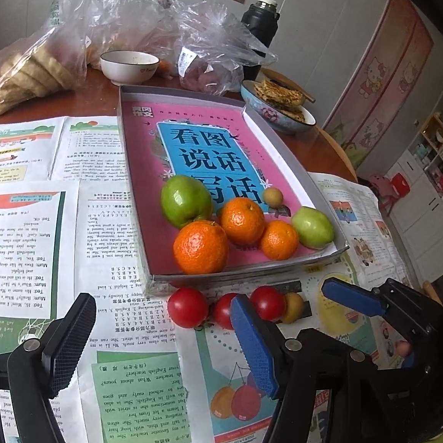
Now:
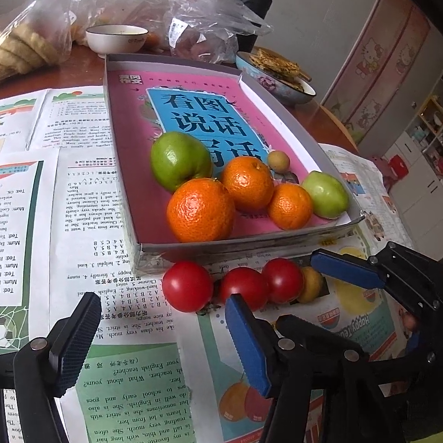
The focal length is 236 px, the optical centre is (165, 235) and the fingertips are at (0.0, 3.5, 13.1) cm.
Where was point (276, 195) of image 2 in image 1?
[266, 231]
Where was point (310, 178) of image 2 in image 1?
[300, 213]
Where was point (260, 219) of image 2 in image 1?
[252, 251]
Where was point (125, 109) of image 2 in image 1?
[137, 144]
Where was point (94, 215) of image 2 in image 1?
[112, 244]
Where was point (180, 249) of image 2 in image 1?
[184, 279]
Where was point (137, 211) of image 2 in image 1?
[149, 246]
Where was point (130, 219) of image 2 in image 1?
[143, 252]
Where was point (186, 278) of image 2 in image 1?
[187, 301]
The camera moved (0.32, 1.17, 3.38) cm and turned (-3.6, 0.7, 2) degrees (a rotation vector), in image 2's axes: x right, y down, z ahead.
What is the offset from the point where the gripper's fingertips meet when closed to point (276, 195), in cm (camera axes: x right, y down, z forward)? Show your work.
In image 1: (266, 231)
Lens distortion: too large to triangulate
Depth by eye: about 16.5 cm
Right of the camera: about 8.5 cm
Down from the camera: about -3.1 cm
Offset = (right, down, depth) - fingertips = (8.5, -3.1, 16.5) - (0.0, 3.5, 13.1) = (8.5, -6.6, 3.4) cm
Between the fingers? no
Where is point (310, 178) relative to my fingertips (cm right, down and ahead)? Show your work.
In image 1: (300, 213)
Lens distortion: too large to triangulate
Depth by eye: about 18.5 cm
Right of the camera: about 13.5 cm
Down from the camera: about -5.3 cm
Offset = (right, down, depth) - fingertips = (13.5, -5.3, 18.5) - (0.0, 3.5, 13.1) = (13.5, -8.8, 5.4) cm
Between the fingers? no
